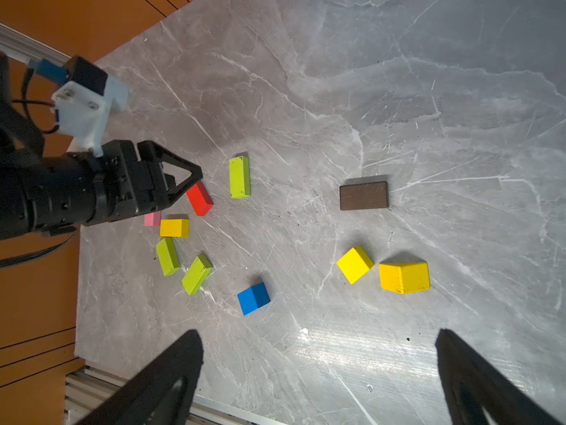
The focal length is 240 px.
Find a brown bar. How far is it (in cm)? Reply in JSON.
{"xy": [364, 195], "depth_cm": 29.6}
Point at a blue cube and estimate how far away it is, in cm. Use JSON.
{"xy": [253, 298], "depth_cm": 33.6}
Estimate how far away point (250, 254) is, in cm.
38.0
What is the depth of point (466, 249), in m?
0.260
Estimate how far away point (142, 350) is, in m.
0.473
